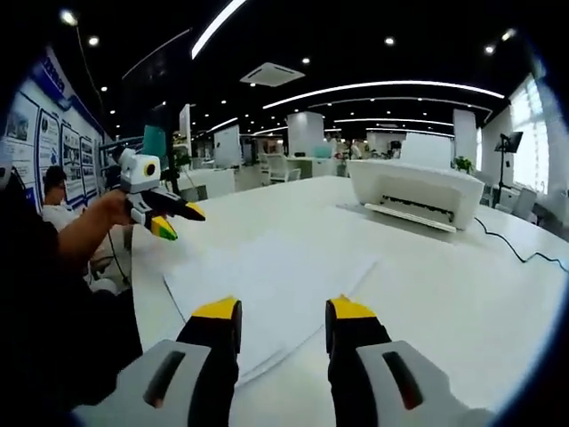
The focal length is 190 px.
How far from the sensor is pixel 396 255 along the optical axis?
28.9cm

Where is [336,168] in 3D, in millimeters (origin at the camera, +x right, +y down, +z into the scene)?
(1167, -1050, 3903)

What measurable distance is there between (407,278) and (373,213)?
30.0cm

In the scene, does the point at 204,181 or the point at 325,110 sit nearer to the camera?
the point at 204,181

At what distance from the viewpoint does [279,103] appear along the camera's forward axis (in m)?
4.66

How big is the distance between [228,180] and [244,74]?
7.481 ft

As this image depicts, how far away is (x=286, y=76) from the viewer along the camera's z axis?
2.80 meters

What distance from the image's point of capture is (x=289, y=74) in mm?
2731

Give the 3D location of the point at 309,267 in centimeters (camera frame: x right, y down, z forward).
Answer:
(4.2, 8.0, 28.4)

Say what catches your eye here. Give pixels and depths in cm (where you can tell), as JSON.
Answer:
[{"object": "seated person", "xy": [58, 200]}, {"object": "papers", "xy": [266, 276], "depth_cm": 26.7}]

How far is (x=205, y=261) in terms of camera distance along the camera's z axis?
0.30 meters

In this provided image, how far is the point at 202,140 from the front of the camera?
5.12 meters

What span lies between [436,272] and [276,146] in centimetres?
566.8

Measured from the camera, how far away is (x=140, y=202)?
0.25m

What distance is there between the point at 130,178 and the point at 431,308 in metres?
0.49

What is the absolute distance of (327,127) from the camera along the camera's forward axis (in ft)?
18.05

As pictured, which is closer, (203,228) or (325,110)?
(203,228)

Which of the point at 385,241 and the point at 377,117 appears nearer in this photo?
the point at 385,241
